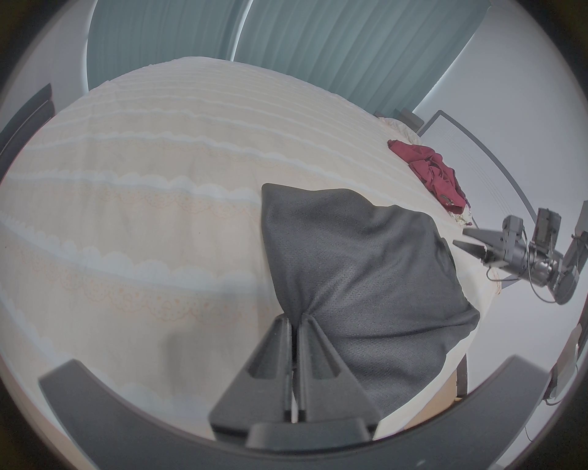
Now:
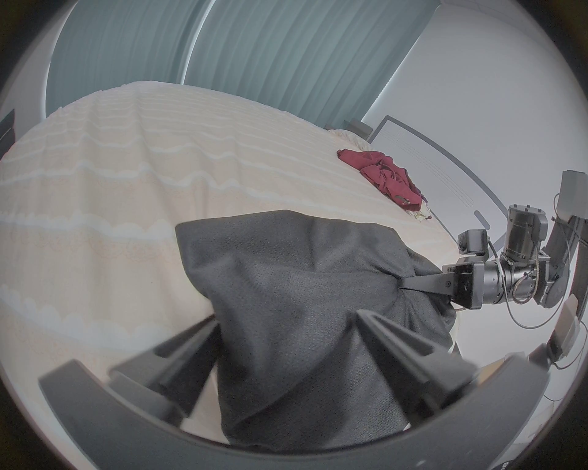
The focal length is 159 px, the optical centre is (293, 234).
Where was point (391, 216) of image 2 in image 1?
[435, 213]
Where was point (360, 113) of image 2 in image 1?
[412, 104]
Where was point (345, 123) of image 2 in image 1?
[395, 112]
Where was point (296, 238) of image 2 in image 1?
[360, 213]
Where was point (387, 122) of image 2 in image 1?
[439, 117]
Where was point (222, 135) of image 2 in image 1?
[285, 114]
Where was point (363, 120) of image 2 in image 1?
[414, 111]
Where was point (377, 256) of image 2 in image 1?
[419, 243]
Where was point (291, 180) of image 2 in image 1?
[350, 164]
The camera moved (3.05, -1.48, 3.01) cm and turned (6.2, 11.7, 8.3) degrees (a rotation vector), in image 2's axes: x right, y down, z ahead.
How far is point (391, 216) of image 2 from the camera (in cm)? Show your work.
In image 1: (435, 213)
Lens distortion: too large to triangulate
Estimated depth: about 37.2 cm
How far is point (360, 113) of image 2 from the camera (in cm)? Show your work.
In image 1: (412, 104)
Lens distortion: too large to triangulate
Estimated depth: about 145.3 cm
